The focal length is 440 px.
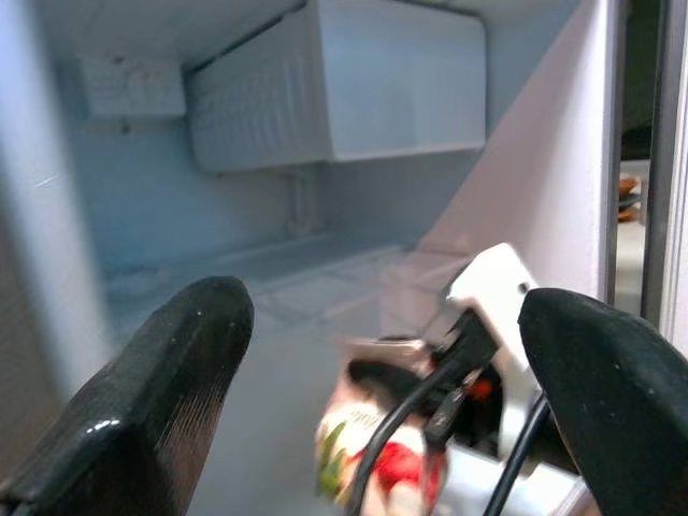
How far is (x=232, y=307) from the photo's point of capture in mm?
87

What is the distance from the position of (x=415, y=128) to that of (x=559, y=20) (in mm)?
132

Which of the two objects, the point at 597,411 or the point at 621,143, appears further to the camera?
the point at 621,143

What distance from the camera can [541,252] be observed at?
38.0cm

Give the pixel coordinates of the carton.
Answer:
(400, 464)

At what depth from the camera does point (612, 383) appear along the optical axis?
6.8cm

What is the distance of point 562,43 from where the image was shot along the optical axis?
0.33 meters

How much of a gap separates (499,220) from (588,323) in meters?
0.34

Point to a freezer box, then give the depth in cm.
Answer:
(344,86), 28.9 cm

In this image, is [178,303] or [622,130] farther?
[622,130]

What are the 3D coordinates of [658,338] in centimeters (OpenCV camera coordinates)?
(5.1, 1.3, 7.0)

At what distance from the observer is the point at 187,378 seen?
67 millimetres

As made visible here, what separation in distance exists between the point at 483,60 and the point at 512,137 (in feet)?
0.23

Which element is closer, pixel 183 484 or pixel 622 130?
pixel 183 484

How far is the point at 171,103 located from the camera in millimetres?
410

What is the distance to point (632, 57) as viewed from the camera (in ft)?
1.01

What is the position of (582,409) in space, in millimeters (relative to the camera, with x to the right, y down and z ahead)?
(42, 27, 78)

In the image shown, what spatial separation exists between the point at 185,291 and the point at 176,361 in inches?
0.90

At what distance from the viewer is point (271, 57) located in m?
0.30
